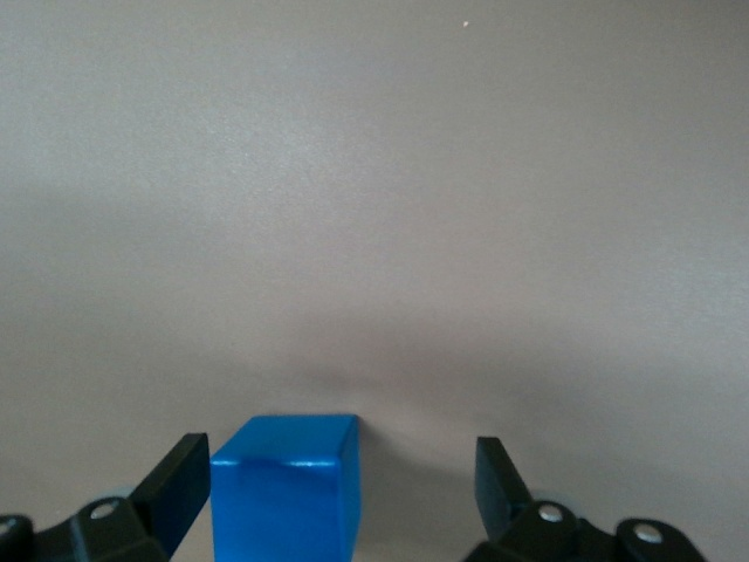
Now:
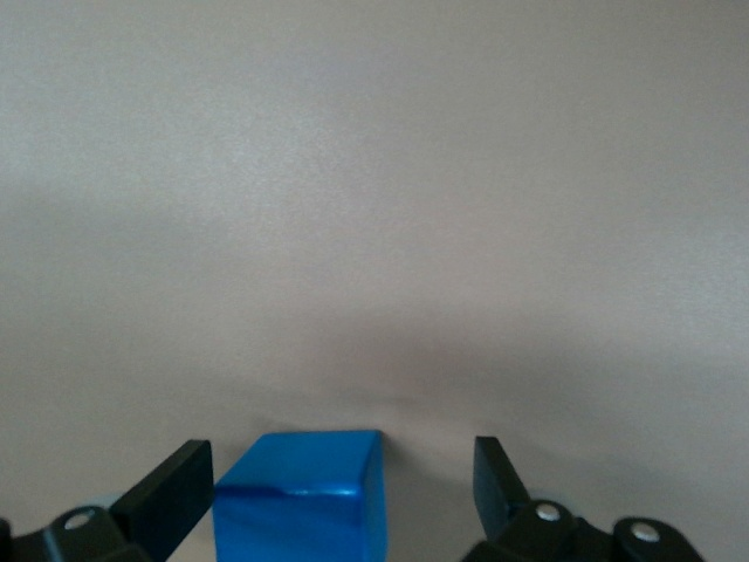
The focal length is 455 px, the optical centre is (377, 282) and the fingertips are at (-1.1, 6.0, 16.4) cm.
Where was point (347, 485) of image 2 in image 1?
[326, 458]
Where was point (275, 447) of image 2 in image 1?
[263, 427]
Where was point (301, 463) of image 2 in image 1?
[284, 440]
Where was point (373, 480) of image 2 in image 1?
[350, 457]
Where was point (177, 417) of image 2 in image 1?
[176, 399]
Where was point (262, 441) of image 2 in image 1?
[251, 422]
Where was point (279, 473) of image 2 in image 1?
[266, 448]
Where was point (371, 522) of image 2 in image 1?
[347, 491]
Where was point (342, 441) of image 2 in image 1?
[322, 424]
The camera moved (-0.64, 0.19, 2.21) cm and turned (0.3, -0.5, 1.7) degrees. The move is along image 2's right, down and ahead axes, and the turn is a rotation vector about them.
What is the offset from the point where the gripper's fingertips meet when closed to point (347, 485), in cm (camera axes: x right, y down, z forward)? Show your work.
In image 1: (326, 458)
Lens distortion: small
Corrected for the turn = (326, 458) rotated by (-0.3, 0.5, -1.7) degrees = (335, 462)
Shift in y = 462 − 485 = -23 px
Pixels from centre = 462 − 282 = 180 px
Depth = (focal length × move down − pixels from centre × move ahead) ÷ shift = (455 × 0.19 − 180 × 2.21) ÷ (-23) = (86.45 − 397.8) ÷ (-23) = -311.35 ÷ (-23) = 13.5 cm
Right of the camera = (x − centre x) × depth ÷ focal length = (347 − 377) × 13.5 ÷ 455 = -0.9 cm
Down from the camera = (y − centre y) × depth ÷ focal length = (485 − 282) × 13.5 ÷ 455 = 6.0 cm
Offset = (right, down, depth) − fingertips = (-0.9, 6.0, 13.5) − (-1.1, 6.0, 16.4) = (0.2, 0.0, -2.9) cm
Would closing now pinch that exact spot? maybe
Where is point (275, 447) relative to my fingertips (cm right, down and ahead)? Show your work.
In image 1: (263, 427)
Lens distortion: small, but the shift is too small to rely on once the turn is undone
Depth ≈ 17.1 cm
Right of the camera = (x − centre x) × depth ÷ focal length = (275 − 377) × 17.1 ÷ 455 = -3.8 cm
Down from the camera = (y − centre y) × depth ÷ focal length = (447 − 282) × 17.1 ÷ 455 = 6.2 cm
Offset = (right, down, depth) − fingertips = (-3.8, 6.2, 17.1) − (-1.1, 6.0, 16.4) = (-2.7, 0.2, 0.7) cm
Would closing now pinch that exact spot? maybe
